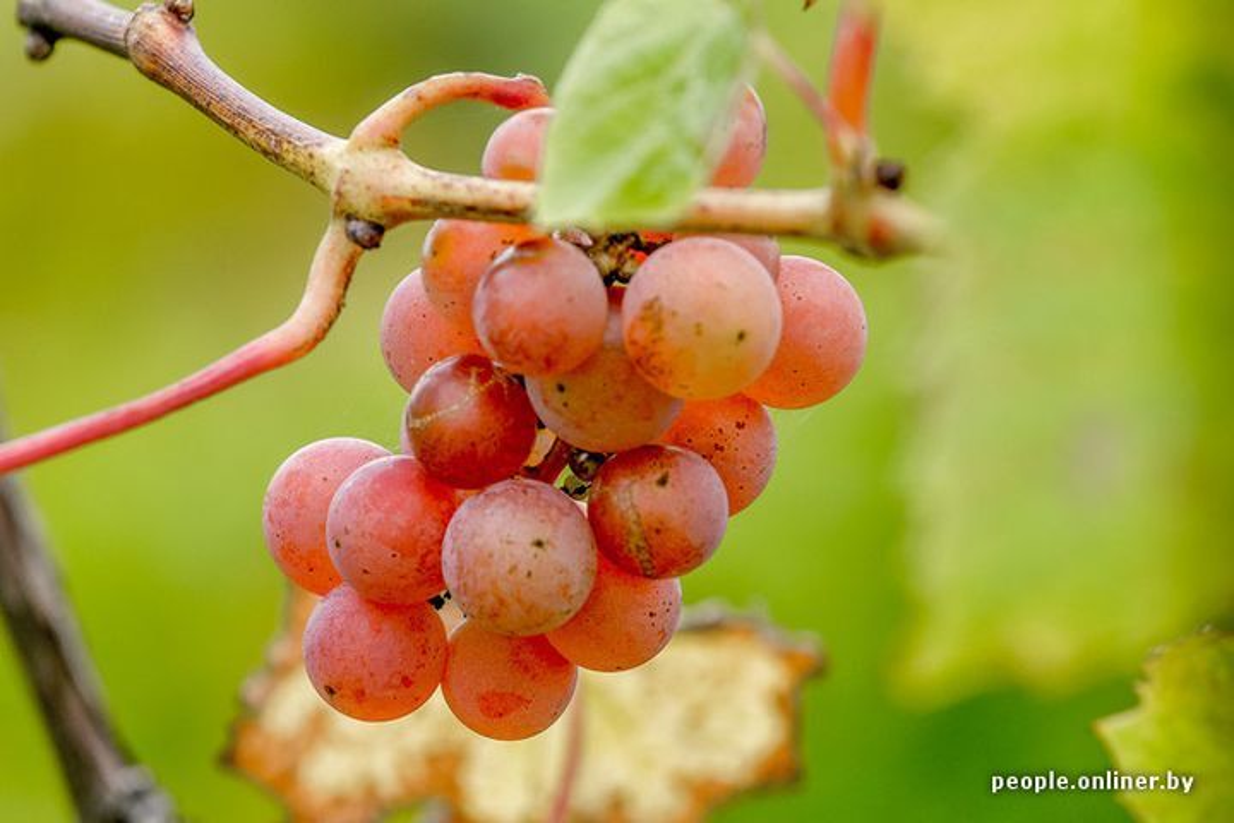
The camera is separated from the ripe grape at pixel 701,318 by 9.2 inches.
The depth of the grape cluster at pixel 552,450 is 10.5 inches.
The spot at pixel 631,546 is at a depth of 10.1 inches.
